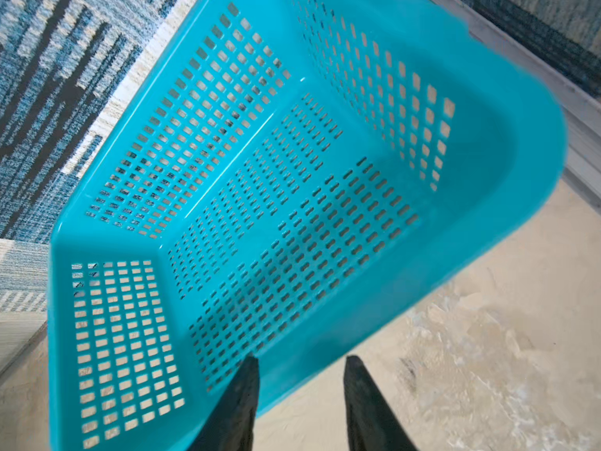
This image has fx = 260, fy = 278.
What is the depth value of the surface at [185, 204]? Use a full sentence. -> The distance between the lens and the surface at [185, 204] is 32.2 centimetres.
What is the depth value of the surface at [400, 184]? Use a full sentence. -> The distance between the lens and the surface at [400, 184] is 20.4 centimetres.
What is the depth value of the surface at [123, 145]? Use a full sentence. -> The distance between the lens and the surface at [123, 145] is 25.4 centimetres.
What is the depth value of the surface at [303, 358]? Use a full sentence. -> The distance between the lens and the surface at [303, 358] is 11.2 centimetres.
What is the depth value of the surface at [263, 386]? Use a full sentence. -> The distance between the lens and the surface at [263, 386] is 11.9 centimetres.
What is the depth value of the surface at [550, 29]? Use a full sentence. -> The distance between the lens and the surface at [550, 29] is 19.3 centimetres.
